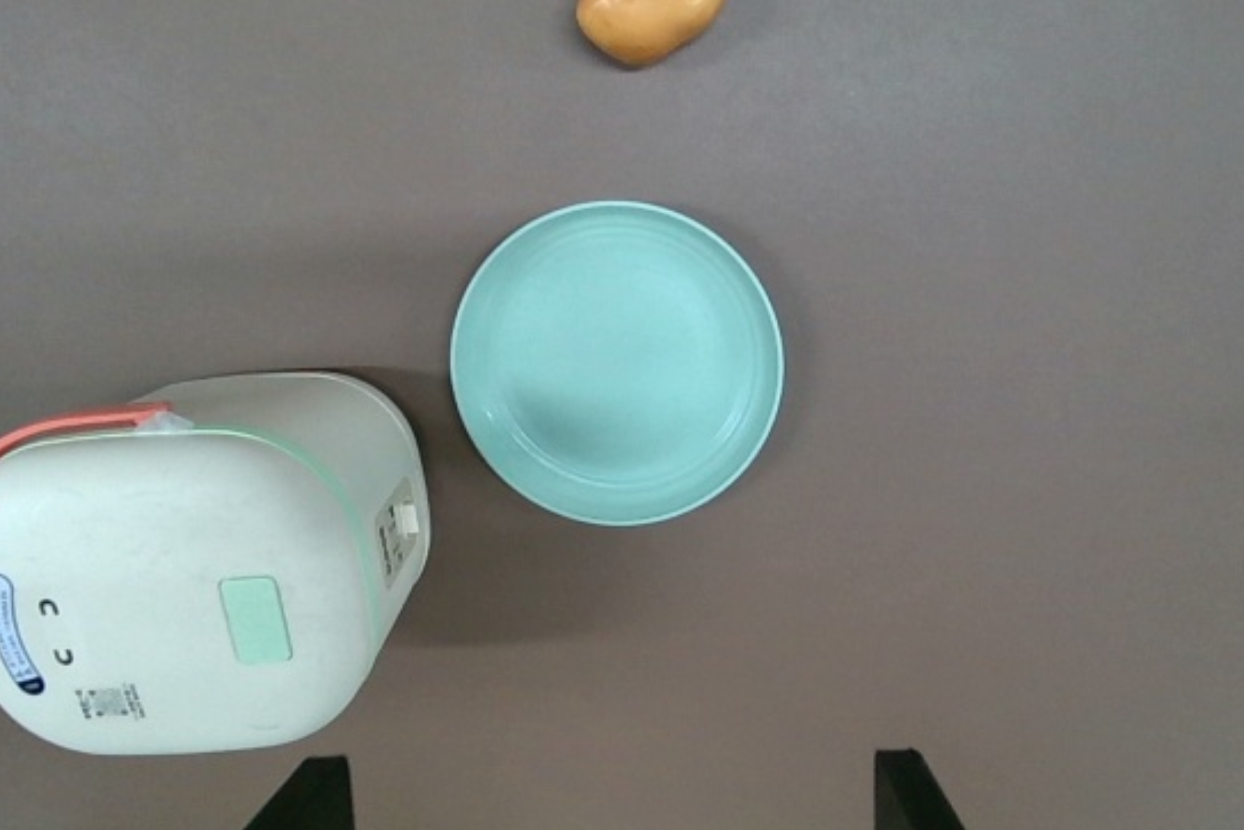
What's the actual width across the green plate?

20 centimeters

